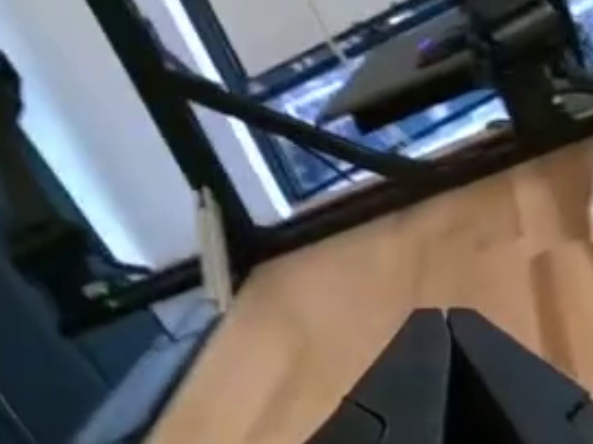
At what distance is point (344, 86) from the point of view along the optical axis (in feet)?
4.449

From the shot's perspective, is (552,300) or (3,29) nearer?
(552,300)

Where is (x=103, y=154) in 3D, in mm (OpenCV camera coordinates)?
(-865, -311, 3373)

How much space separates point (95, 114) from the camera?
3.333m

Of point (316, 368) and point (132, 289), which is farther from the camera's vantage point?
point (132, 289)

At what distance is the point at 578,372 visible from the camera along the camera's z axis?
1.242 ft

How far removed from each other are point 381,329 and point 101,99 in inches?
118.21

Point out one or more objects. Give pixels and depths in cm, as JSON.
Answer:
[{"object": "table", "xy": [486, 287], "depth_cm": 51.9}]

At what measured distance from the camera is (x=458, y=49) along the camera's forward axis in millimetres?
1107

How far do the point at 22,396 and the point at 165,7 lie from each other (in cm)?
170.2

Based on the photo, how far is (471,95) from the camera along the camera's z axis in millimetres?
1116

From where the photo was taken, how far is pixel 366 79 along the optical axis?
4.261 feet

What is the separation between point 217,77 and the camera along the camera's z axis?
3.298 metres

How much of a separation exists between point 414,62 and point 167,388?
30.32 inches

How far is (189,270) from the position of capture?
897mm

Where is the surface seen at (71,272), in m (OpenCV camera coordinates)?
(-0.279, 0.063, 0.932)

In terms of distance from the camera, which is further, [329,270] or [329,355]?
[329,270]

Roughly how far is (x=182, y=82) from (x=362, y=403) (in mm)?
739
